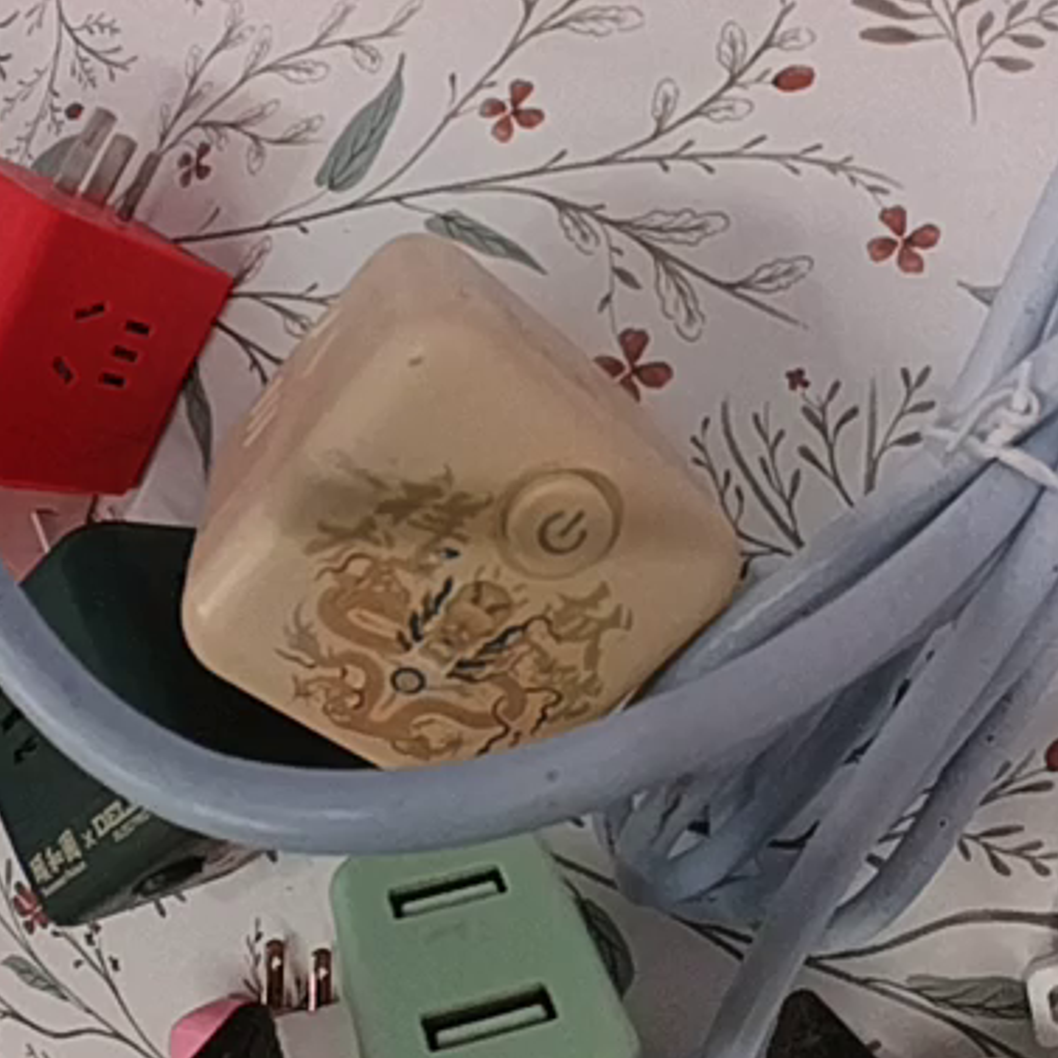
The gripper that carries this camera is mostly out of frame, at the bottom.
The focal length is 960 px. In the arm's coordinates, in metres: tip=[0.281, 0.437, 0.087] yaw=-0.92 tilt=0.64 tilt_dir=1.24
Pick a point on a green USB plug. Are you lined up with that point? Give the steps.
Green USB plug: pixel (481, 1036)
Where the gripper would land if lowered vertically: (522, 1047)
Error right in the image ~ 0.001 m
Error up in the image ~ 0.006 m
Image right, in the arm's axes = (cos(yaw), sin(yaw)) = (cos(-0.92), sin(-0.92)) = (0.606, -0.796)
Image up, in the arm's axes = (-sin(yaw), cos(yaw)) = (0.796, 0.606)
Move = error right * image right + error up * image up = 0.001 * (0.606, -0.796) + 0.006 * (0.796, 0.606) = (0.005, 0.003) m
Goal = tip + move = (0.281, 0.437) + (0.005, 0.003) = (0.286, 0.440) m
Distance to move = sqrt(0.005**2 + 0.003**2) = 0.006 m
Lined up (within 0.02 m)? 0.006 < 0.02, so yes
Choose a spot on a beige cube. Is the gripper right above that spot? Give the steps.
Beige cube: pixel (453, 573)
Where the gripper would land if lowered vertically: (522, 1047)
Error right in the image ~ -0.012 m
Error up in the image ~ 0.052 m
Image right, in the arm's axes = (cos(yaw), sin(yaw)) = (cos(-0.92), sin(-0.92)) = (0.606, -0.796)
Image up, in the arm's axes = (-sin(yaw), cos(yaw)) = (0.796, 0.606)
Move = error right * image right + error up * image up = -0.012 * (0.606, -0.796) + 0.052 * (0.796, 0.606) = (0.034, 0.041) m
Goal = tip + move = (0.281, 0.437) + (0.034, 0.041) = (0.315, 0.478) m
Distance to move = sqrt(0.034**2 + 0.041**2) = 0.053 m
Lined up (within 0.02 m)? 0.053 >= 0.02, so no
